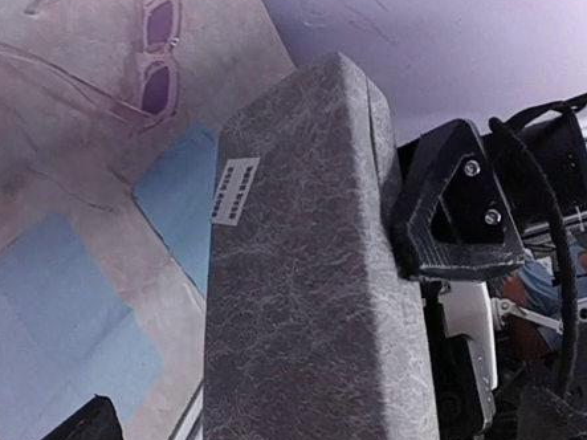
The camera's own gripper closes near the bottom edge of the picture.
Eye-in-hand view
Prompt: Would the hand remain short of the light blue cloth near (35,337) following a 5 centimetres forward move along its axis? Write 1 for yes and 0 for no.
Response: 1

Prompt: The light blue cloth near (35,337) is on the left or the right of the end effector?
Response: left

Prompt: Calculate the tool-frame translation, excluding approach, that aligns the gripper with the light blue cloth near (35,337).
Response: left by 16.5 centimetres, then down by 9.2 centimetres

